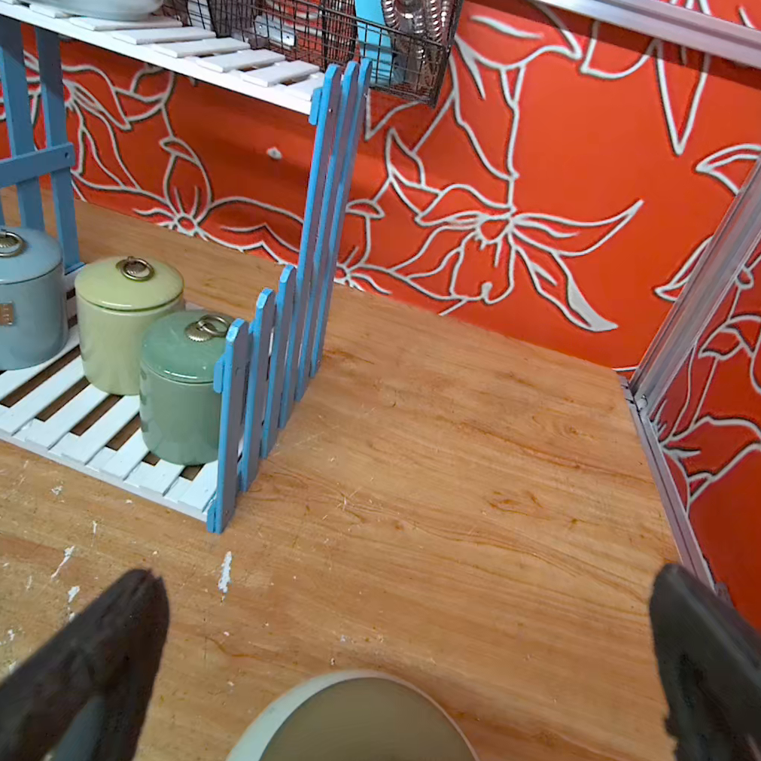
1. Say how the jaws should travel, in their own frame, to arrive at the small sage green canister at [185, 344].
Left: 158 mm, down: 95 mm, forward: 247 mm.
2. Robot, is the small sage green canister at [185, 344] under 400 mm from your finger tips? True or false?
True.
